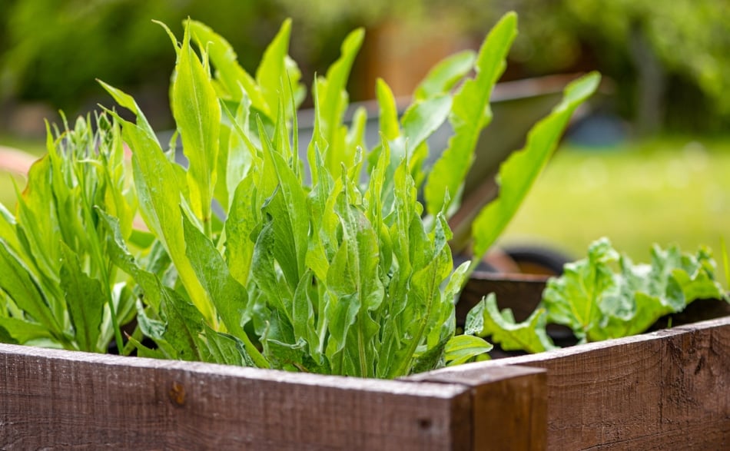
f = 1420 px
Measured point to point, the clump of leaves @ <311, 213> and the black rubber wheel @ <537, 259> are 2.6m apart.
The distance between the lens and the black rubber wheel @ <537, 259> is 4.0m.
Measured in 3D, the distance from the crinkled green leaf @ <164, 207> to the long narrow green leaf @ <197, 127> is 0.1m.
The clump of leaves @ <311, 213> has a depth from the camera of 1.4m.
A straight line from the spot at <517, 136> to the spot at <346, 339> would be 2.4m long.
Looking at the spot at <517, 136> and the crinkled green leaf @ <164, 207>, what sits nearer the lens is the crinkled green leaf @ <164, 207>.
